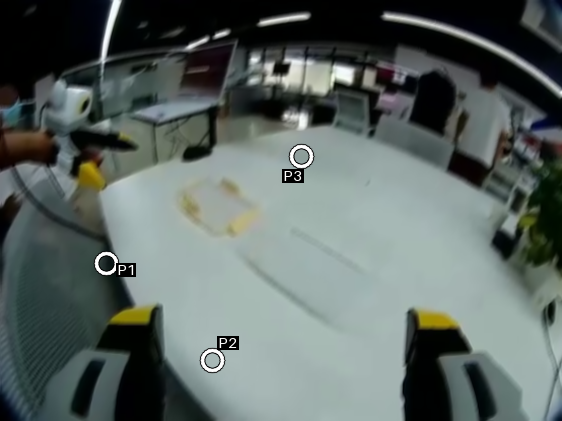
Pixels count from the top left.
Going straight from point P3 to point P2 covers 0.619 metres.
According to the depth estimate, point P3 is 0.682 metres from the camera.
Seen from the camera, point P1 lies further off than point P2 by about 0.090 metres.
